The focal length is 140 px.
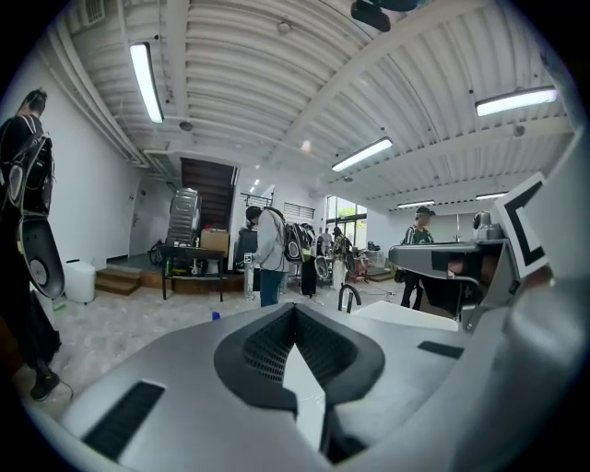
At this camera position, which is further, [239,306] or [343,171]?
[343,171]

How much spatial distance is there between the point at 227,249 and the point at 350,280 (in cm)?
385.6

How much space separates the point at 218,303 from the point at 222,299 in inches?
4.69

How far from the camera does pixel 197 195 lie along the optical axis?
8.495 feet

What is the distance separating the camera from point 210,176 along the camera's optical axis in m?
3.055

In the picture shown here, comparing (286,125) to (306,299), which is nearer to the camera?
(286,125)

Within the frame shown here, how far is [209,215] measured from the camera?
3.923m

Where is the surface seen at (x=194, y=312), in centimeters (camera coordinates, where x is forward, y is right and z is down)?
(157.6, -139.6, 108.5)

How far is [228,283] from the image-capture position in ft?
8.539

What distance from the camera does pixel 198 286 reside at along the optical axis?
2298 millimetres

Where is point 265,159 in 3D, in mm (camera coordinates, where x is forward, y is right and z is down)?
(2925, -644, -1773)

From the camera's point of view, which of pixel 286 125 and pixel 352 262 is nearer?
pixel 286 125

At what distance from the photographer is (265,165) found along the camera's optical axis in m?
2.944

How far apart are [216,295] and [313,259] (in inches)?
81.16

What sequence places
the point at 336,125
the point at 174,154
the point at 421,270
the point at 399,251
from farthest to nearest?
1. the point at 174,154
2. the point at 336,125
3. the point at 399,251
4. the point at 421,270

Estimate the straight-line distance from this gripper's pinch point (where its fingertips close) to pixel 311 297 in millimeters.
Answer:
3003

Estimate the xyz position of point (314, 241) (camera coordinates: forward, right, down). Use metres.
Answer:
(2.864, 0.429, 0.120)

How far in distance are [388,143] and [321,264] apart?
2479mm

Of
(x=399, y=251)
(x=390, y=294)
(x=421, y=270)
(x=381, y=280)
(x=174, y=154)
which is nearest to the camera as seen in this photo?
(x=421, y=270)

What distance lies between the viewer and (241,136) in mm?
2184

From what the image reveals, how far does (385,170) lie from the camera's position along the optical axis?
270.6 cm

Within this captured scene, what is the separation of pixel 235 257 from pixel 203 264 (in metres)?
0.736

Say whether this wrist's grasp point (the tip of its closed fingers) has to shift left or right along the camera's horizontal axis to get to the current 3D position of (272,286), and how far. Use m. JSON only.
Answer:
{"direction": "left", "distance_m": 0.224}

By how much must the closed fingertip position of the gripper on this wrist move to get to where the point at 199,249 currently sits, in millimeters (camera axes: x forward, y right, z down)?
(1861, -1511, 156)

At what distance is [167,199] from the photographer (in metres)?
3.765

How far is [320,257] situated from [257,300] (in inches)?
59.15

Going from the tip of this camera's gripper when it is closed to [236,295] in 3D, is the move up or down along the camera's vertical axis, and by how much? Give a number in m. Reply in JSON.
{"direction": "down", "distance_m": 1.096}
